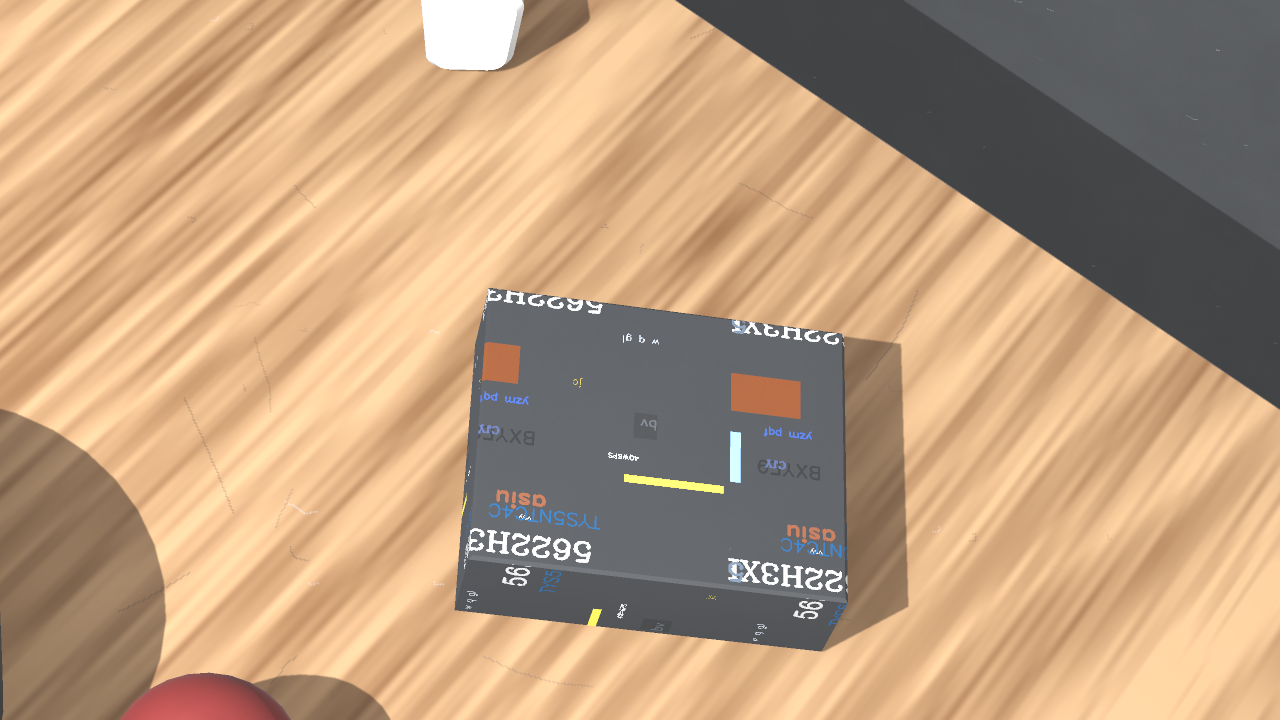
How far is the box at (655, 472) from where the picture was taken? Give it in cm.
Answer: Depth: 61.7cm.
Tell me if the spot at (976, 400) is farther away than the spot at (1007, 126).
Answer: no
Say the depth of the spot at (681, 383). Give it in cm.
Answer: Close to 63.1cm.
the depth at the spot at (943, 635)? Give it in cm.
Answer: Approximately 63.9cm.
